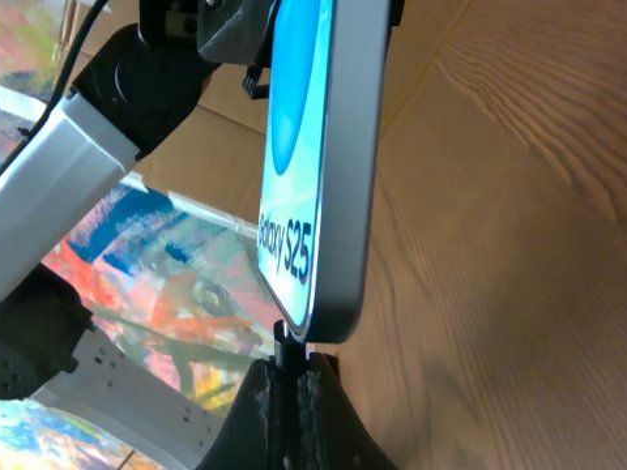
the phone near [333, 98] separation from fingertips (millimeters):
67
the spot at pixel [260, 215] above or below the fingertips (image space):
above
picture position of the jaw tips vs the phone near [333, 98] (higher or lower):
lower
